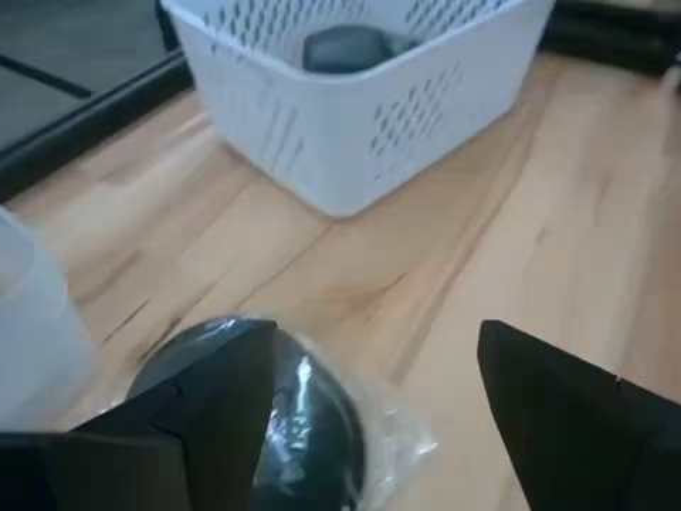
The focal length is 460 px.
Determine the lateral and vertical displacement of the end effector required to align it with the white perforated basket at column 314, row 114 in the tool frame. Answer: 2.3 centimeters to the left, 4.7 centimeters up.
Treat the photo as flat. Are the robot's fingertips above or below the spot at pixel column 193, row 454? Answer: Above.
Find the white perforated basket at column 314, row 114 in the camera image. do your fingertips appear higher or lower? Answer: Lower.
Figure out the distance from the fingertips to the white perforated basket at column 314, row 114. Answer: ~12.2 centimeters.
